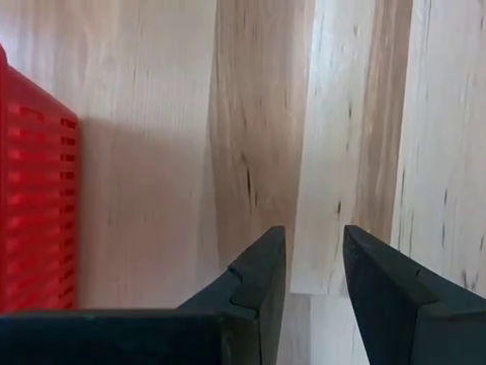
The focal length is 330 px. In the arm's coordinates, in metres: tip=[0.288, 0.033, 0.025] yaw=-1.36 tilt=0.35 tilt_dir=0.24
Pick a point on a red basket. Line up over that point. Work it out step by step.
Red basket: pixel (18, 126)
Where the gripper would land: (311, 227)
Gap right in the picture: about -0.094 m
Gap up in the picture: about 0.038 m
Picture right, in the arm's axes = (cos(yaw), sin(yaw)) = (cos(-1.36), sin(-1.36)) = (0.209, -0.978)
Picture up, in the arm's axes = (-sin(yaw), cos(yaw)) = (0.978, 0.209)
Move = gap right * picture right + gap up * picture up = -0.094 * (0.209, -0.978) + 0.038 * (0.978, 0.209) = (0.018, 0.100) m
Goal = tip + move = (0.288, 0.033) + (0.018, 0.100) = (0.306, 0.133) m
Distance to move = sqrt(0.018^2 + 0.100^2) = 0.102 m
Already lined up (within 0.02 m)? 0.102 >= 0.02, so no
